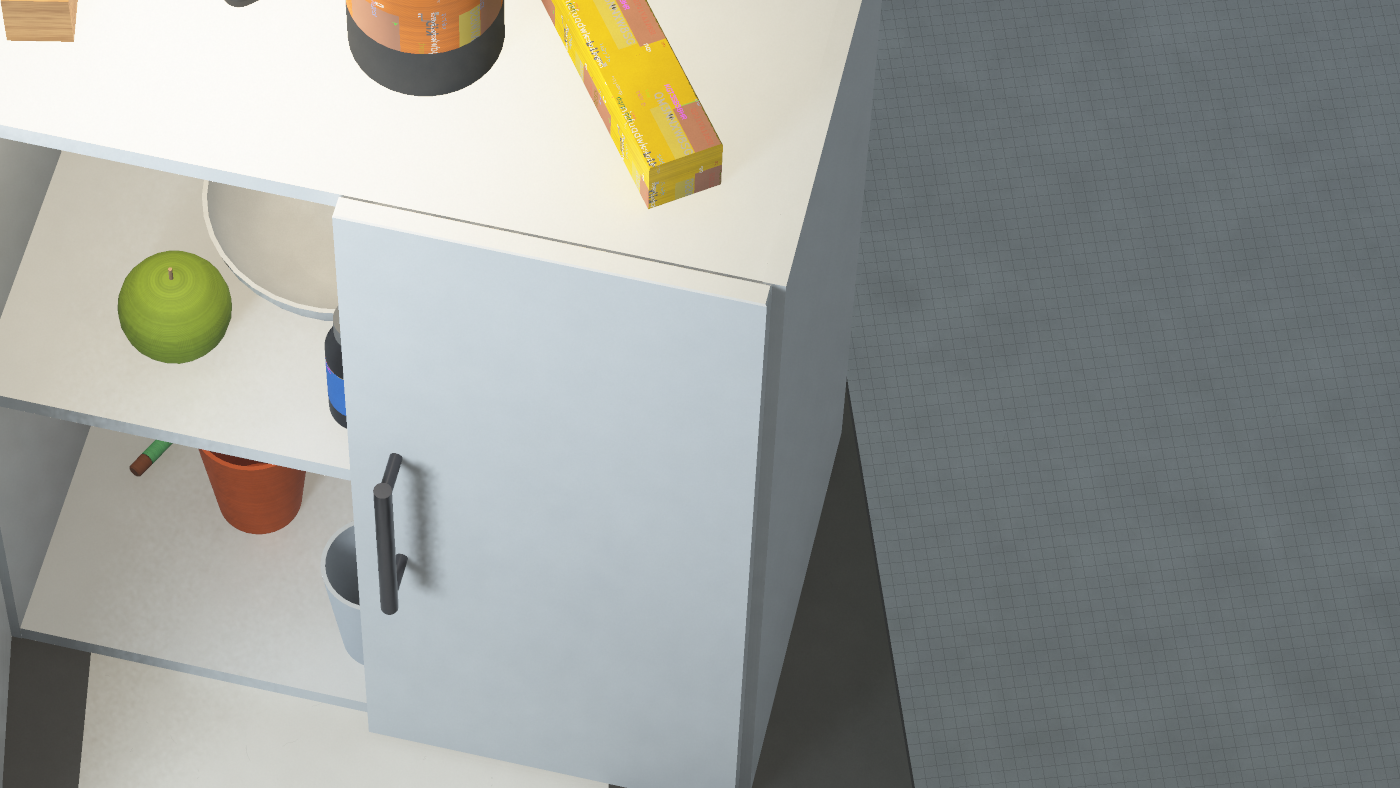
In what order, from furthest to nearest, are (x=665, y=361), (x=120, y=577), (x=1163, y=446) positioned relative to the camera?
(x=1163, y=446) > (x=120, y=577) > (x=665, y=361)

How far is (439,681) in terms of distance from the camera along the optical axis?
308.1 centimetres

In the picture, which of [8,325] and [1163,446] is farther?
[1163,446]

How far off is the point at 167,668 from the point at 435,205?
2.069 ft

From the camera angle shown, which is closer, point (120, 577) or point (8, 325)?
point (8, 325)

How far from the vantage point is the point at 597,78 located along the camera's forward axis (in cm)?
267.1

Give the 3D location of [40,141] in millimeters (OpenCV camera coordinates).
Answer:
(-364, -139, 2687)

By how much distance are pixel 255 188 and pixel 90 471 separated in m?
0.618

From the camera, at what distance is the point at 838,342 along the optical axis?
3.100 m

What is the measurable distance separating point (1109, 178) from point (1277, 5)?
265mm

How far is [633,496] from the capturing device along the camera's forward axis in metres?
2.833

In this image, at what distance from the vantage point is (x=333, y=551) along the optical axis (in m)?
3.124

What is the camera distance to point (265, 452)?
2919mm

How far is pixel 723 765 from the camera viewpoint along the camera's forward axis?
3.089 metres

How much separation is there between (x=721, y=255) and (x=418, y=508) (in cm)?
34.3

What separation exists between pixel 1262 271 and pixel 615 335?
6.216ft

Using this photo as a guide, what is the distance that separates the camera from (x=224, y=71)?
8.873 ft

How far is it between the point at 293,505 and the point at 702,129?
667 millimetres

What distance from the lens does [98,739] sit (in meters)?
3.158

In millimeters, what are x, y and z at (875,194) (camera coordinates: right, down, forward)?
(163, -186, 4532)

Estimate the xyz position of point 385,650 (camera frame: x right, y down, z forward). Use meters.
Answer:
(-0.198, 0.161, 3.063)

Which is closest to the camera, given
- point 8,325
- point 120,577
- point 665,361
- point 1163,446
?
point 665,361
